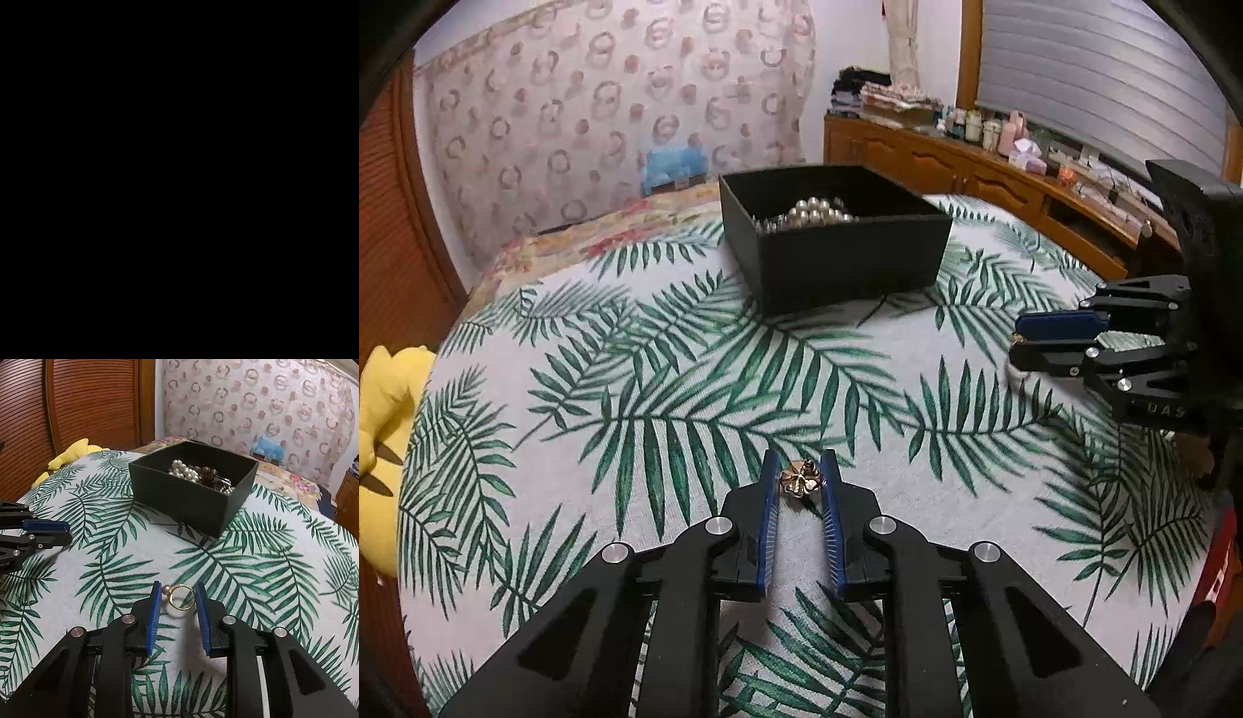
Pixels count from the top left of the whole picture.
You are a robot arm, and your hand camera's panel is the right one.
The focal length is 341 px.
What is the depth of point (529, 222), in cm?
133.7
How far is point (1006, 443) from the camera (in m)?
0.14
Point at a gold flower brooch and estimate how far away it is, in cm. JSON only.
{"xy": [800, 479], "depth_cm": 12.7}
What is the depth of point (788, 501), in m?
0.13
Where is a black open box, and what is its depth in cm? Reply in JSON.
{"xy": [840, 249], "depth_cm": 17.6}
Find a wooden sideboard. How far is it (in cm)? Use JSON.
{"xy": [995, 171], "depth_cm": 98.6}
